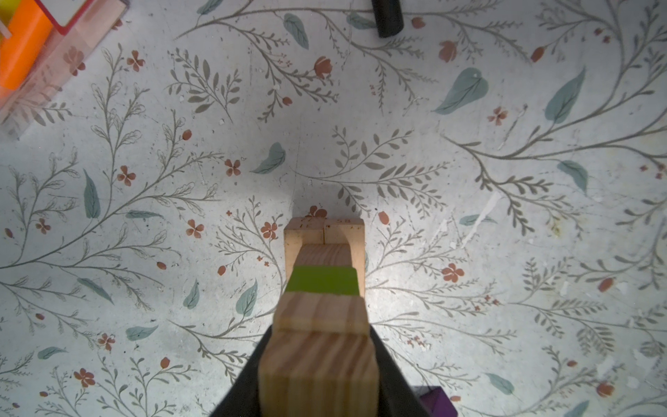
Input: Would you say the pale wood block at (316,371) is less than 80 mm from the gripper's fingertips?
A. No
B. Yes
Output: B. Yes
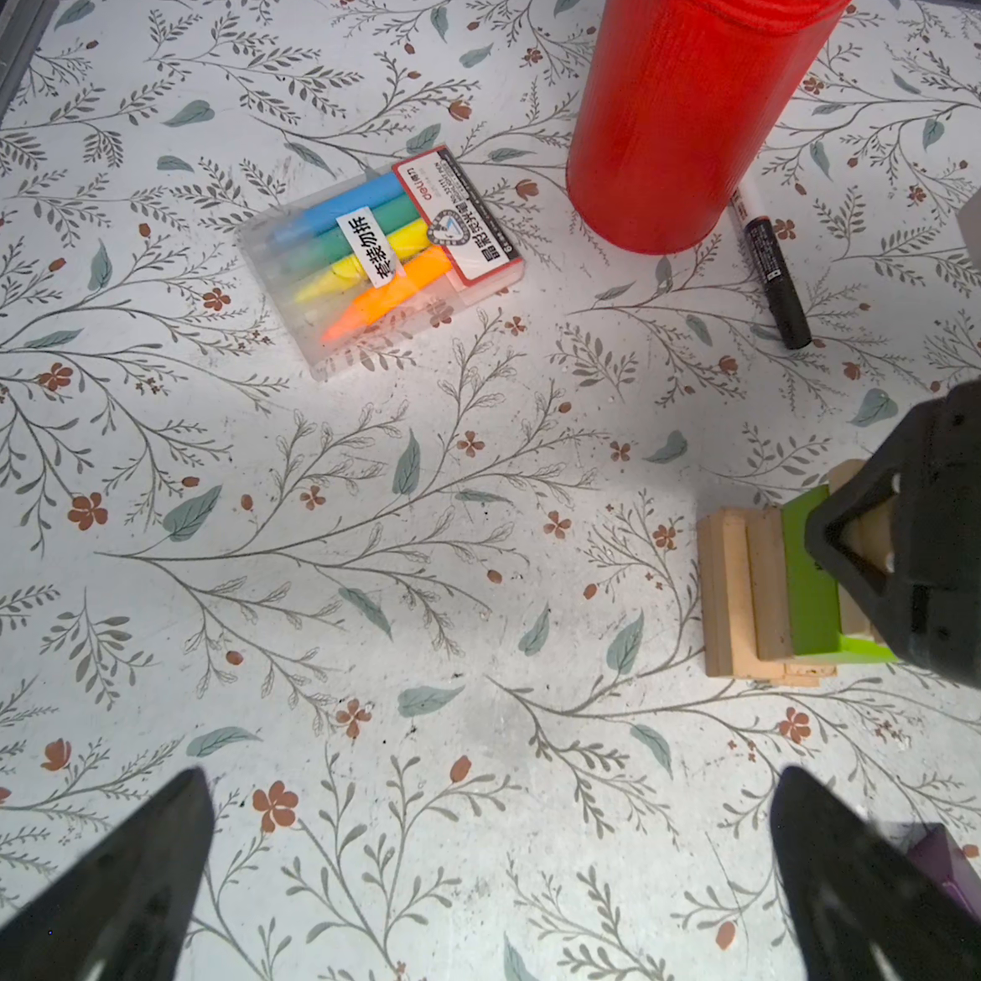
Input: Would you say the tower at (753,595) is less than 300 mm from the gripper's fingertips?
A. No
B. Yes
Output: B. Yes
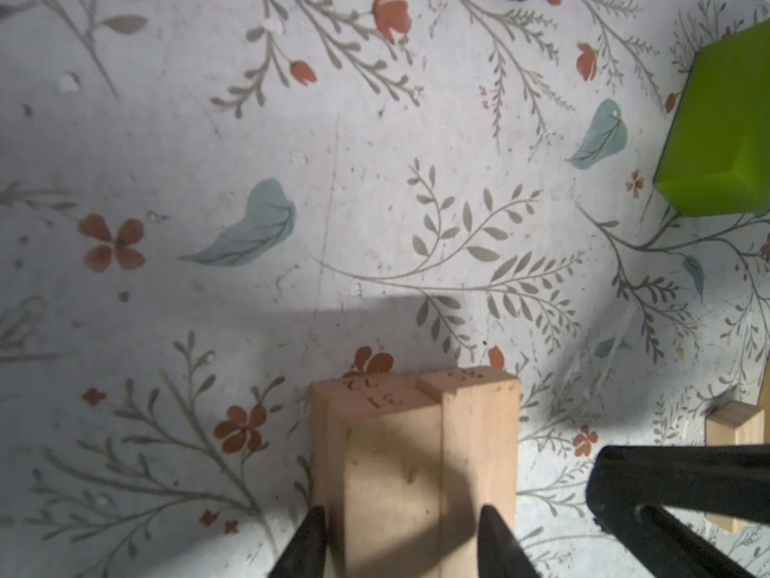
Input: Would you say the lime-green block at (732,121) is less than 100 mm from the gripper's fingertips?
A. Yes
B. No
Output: B. No
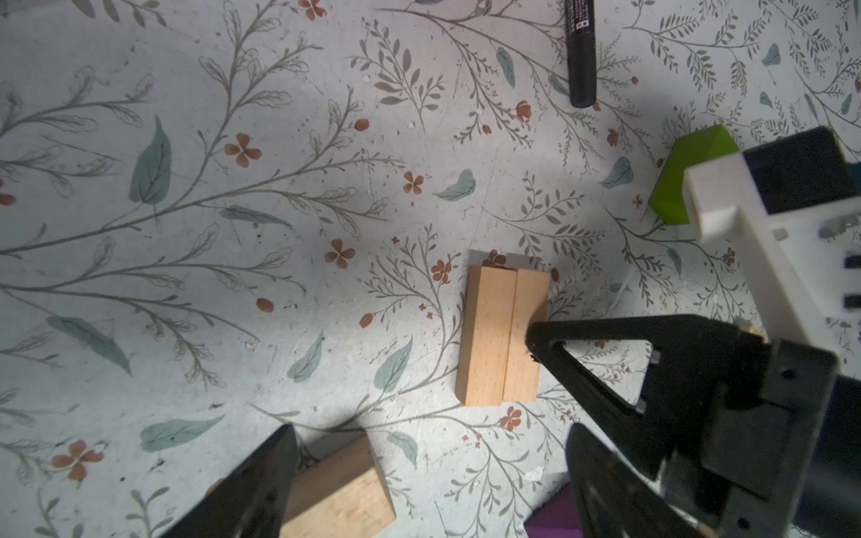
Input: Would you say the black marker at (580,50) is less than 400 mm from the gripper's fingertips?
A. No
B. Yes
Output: B. Yes
